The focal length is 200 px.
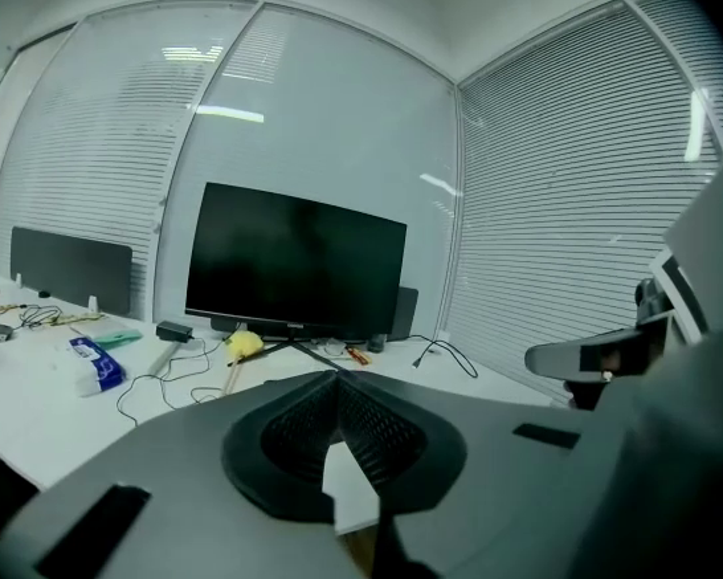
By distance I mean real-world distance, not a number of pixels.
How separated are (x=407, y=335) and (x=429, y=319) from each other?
0.187 m

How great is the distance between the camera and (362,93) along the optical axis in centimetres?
67.4

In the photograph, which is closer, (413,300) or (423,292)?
(413,300)

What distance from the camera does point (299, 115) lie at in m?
0.581

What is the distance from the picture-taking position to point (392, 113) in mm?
754

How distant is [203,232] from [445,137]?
125.2cm

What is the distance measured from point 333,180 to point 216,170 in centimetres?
42.0

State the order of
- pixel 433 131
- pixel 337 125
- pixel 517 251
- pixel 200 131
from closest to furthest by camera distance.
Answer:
pixel 200 131, pixel 337 125, pixel 517 251, pixel 433 131

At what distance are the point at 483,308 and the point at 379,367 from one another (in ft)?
1.926

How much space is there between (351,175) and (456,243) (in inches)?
25.05

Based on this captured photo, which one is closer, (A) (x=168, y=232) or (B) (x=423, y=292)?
(A) (x=168, y=232)

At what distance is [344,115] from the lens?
2.159 feet

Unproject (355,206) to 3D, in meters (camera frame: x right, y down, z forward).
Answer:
(-0.019, -0.325, 0.736)

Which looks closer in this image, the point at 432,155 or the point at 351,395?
the point at 351,395

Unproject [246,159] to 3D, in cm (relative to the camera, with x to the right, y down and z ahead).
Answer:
(-38.5, -44.6, 53.2)

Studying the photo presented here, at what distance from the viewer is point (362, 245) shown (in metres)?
0.568

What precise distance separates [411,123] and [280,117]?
0.640m

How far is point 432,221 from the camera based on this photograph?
0.923m

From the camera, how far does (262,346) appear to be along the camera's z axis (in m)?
0.504

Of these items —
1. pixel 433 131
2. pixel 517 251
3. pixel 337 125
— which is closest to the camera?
pixel 337 125

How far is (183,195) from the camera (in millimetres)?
457

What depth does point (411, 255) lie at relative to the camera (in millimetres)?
887

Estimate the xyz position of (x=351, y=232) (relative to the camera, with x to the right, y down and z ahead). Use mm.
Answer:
(-27, -162, 552)
